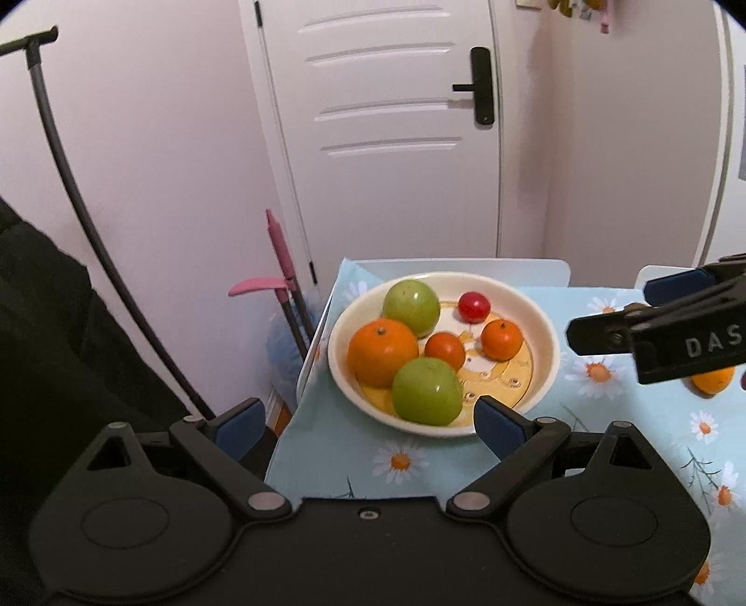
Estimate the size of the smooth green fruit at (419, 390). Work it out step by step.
Physical span ≈ 4.9 cm
Edges: (392, 388), (462, 394)
Span in the image = √((462 - 392)² + (394 - 388)²) = 70 px
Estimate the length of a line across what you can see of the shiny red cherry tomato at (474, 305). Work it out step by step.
Physical span ≈ 3.1 cm
Edges: (462, 318), (484, 296)
Span in the image = √((484 - 462)² + (318 - 296)²) = 31 px
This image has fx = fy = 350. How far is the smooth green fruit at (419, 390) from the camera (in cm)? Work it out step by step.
Distance from the camera = focal length × physical span / span in the image = 350 × 4.9 / 70 = 24.5 cm
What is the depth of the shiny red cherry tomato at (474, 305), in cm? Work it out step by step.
Distance from the camera = focal length × physical span / span in the image = 350 × 3.1 / 31 = 35.0 cm
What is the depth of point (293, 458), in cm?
23.7
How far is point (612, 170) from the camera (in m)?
0.610
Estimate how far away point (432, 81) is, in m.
0.913
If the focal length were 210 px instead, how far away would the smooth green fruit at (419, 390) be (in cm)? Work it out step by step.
Distance from the camera = focal length × physical span / span in the image = 210 × 4.9 / 70 = 14.7 cm
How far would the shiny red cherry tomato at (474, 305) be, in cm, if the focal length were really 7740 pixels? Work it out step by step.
Distance from the camera = focal length × physical span / span in the image = 7740 × 3.1 / 31 = 774.0 cm
